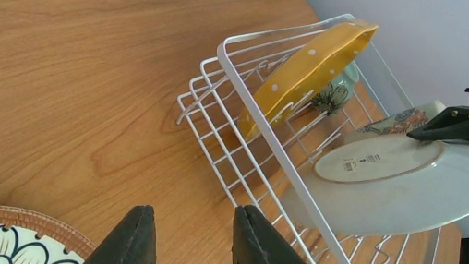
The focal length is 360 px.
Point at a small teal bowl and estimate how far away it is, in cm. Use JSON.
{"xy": [335, 95], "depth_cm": 57.6}
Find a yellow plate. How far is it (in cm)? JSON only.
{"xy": [325, 55], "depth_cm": 33.0}
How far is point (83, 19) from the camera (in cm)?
39.3
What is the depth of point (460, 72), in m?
0.754
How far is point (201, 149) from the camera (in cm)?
41.5
